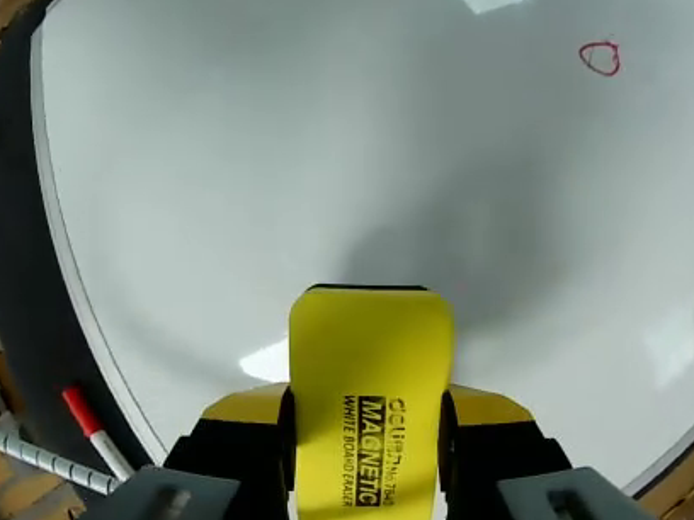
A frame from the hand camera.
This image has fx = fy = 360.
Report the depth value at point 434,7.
approximately 0.153 meters
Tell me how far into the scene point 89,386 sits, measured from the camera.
approximately 0.191 meters
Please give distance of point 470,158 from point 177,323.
approximately 0.169 meters
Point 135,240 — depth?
approximately 0.175 meters
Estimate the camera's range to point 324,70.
approximately 0.161 meters
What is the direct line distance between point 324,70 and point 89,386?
approximately 0.251 meters
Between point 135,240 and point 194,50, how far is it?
approximately 0.114 meters
